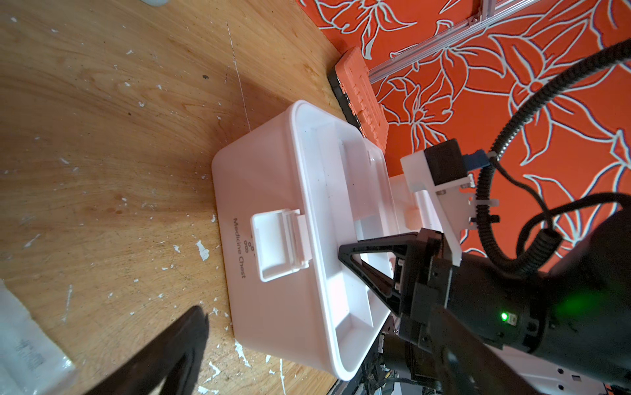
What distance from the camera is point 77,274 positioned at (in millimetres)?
152

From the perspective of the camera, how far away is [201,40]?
0.892 feet

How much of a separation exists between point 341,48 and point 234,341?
74.8 cm

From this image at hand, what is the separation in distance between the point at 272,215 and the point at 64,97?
6.94 inches

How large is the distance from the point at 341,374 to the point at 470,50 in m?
0.868

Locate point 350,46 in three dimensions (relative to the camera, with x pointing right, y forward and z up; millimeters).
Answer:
(98, 700, 429)

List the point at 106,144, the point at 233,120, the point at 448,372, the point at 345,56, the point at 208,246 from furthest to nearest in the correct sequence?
the point at 345,56, the point at 233,120, the point at 208,246, the point at 106,144, the point at 448,372

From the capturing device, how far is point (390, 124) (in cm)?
81.6

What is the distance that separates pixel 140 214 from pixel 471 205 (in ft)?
0.920

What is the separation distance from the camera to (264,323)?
7.96 inches

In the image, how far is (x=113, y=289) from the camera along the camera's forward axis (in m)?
0.165

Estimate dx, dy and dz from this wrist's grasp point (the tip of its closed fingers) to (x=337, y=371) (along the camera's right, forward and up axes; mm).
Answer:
(14, 67, -74)

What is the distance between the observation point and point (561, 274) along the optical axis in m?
0.159

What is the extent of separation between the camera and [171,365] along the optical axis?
0.074 meters

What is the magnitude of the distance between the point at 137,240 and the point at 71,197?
0.050 meters

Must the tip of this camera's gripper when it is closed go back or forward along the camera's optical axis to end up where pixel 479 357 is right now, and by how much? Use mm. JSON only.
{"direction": "back", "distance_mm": 28}

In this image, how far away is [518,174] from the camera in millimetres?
610

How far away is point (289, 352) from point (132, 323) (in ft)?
0.406

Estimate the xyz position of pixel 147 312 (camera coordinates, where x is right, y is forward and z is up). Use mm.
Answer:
(-139, 179, -92)

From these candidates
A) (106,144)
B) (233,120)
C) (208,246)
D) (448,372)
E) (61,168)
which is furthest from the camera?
(233,120)

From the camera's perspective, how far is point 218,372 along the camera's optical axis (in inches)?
8.43

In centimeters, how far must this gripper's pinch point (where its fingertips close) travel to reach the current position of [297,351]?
11.2

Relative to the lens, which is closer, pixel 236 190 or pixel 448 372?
pixel 448 372

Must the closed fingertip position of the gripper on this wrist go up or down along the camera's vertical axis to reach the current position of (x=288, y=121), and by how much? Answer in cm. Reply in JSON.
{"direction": "up", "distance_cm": 10.3}

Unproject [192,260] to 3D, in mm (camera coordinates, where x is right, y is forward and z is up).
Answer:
(-123, 215, -63)

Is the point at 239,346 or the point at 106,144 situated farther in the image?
the point at 239,346
